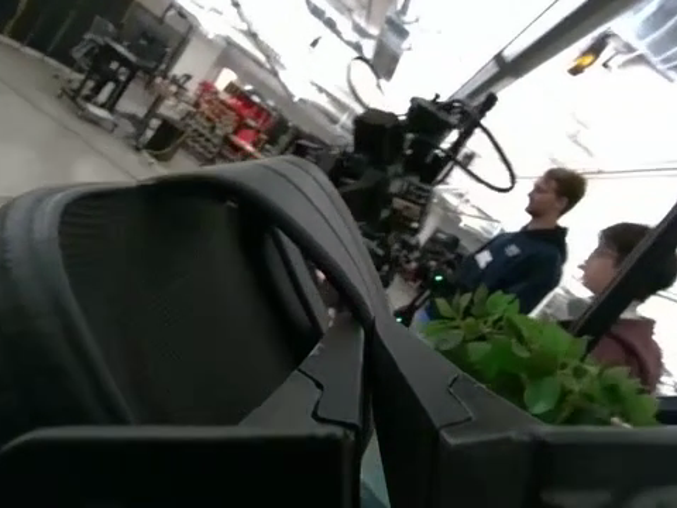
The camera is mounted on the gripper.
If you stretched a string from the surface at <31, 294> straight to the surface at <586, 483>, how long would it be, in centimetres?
Approximately 9.3 centimetres.
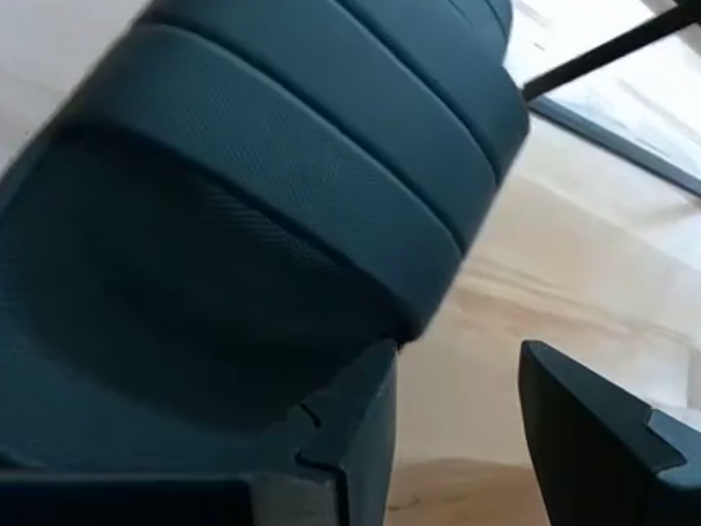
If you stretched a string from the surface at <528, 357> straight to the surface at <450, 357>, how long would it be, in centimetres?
Approximately 13.5 centimetres.
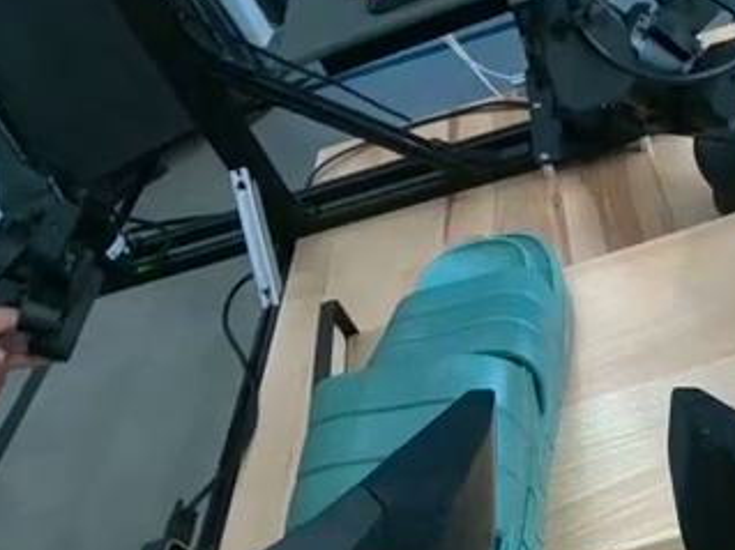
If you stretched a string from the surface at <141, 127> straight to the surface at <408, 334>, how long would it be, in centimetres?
Approximately 310.5 centimetres.
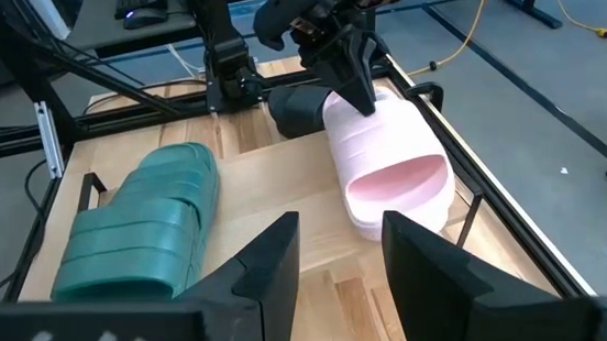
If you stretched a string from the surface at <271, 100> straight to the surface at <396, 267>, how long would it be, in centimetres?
Approximately 64.1 centimetres.
